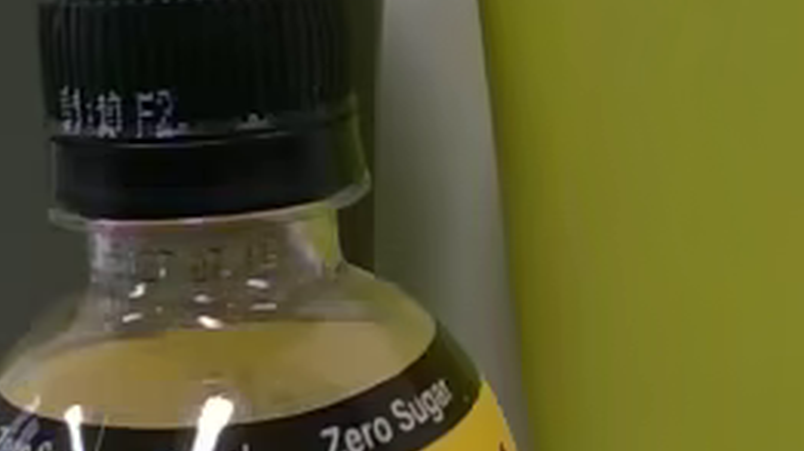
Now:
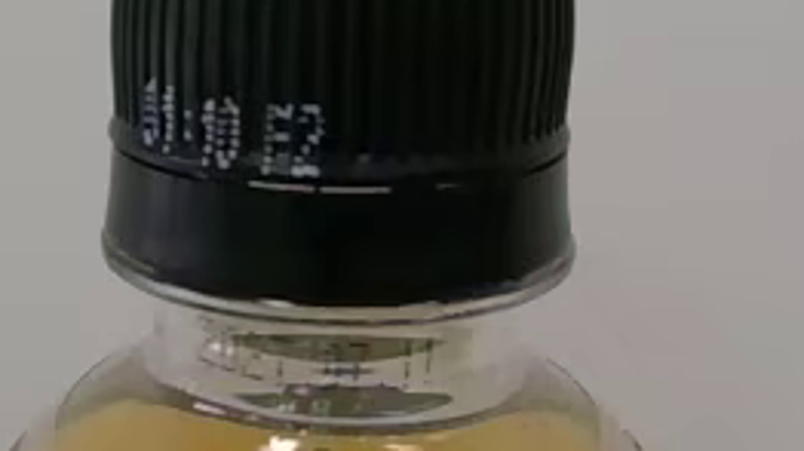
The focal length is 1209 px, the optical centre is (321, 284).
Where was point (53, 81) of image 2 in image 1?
out of view
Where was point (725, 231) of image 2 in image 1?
out of view
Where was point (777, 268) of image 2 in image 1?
out of view
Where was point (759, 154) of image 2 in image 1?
out of view
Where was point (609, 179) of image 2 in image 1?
out of view
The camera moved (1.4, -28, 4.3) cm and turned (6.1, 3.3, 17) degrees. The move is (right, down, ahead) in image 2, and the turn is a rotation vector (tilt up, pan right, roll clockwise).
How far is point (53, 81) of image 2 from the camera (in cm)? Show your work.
Same point in image 1: out of view, so can't triangulate
Estimated depth: about 27.5 cm
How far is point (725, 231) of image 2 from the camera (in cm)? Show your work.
Same point in image 1: out of view, so can't triangulate
Estimated depth: about 25.9 cm
